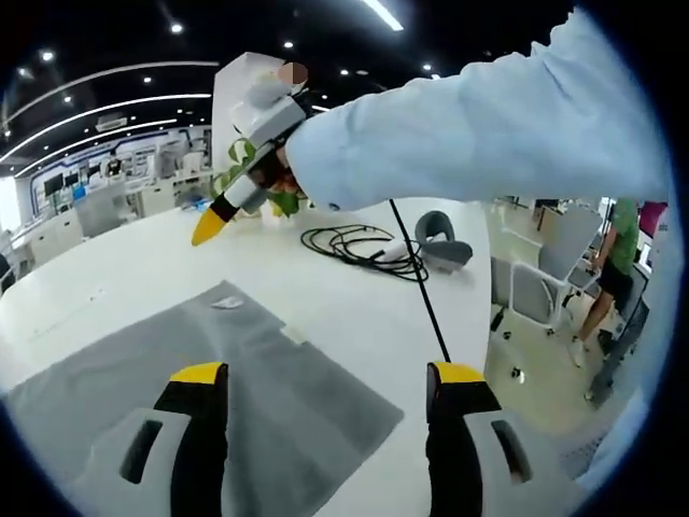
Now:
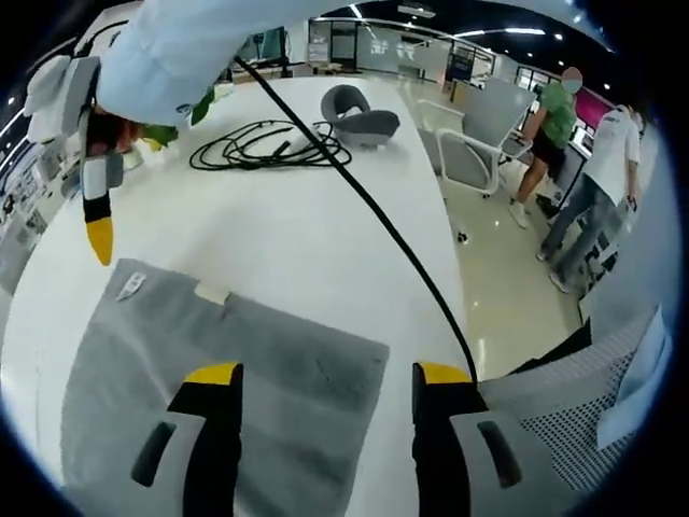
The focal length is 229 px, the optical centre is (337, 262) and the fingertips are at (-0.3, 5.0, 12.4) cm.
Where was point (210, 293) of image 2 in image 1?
[292, 335]
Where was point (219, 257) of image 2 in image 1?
[307, 316]
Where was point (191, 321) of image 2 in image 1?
[267, 345]
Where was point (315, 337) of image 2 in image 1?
[355, 389]
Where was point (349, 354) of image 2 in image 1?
[372, 407]
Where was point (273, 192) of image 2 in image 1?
[362, 286]
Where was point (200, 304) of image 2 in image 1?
[281, 338]
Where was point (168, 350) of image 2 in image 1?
[240, 356]
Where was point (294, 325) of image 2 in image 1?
[344, 377]
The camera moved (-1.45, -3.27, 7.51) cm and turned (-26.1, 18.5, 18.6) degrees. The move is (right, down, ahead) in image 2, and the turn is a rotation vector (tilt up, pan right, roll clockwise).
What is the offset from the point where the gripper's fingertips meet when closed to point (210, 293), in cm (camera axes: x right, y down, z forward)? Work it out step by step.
Match in image 1: (292, 335)
Lens distortion: noticeable, but triangulation still works here
Corrected for the turn = (292, 335) rotated by (26.1, -18.5, -18.6) degrees = (223, 255)
Shift in y = 255 - 293 = -38 px
Pixels from centre = 255 - 262 = -7 px
Depth = (focal length * move down - pixels from centre * move ahead) / shift = (229 * (-3.27) - (-7) * 7.51) / (-38) = (-748.83 - (-52.57)) / (-38) = -696.26 / (-38) = 18.3 cm
Right of the camera ~ -11.5 cm
Down from the camera ~ 2.8 cm
Offset = (right, down, depth) - fingertips = (-11.5, 2.8, 18.3) - (-0.3, 5.0, 12.4) = (-11.2, -2.2, 5.9) cm
If I closed now, would that point be between the fingertips? no
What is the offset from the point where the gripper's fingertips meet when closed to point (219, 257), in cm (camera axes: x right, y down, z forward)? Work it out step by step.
Match in image 1: (307, 316)
Lens distortion: too large to triangulate
Estimated depth ~ 21.8 cm
Right of the camera ~ -12.5 cm
Down from the camera ~ -0.4 cm
Offset = (right, down, depth) - fingertips = (-12.5, -0.4, 21.8) - (-0.3, 5.0, 12.4) = (-12.2, -5.4, 9.4) cm
If I closed now, would that point be between the fingertips? no
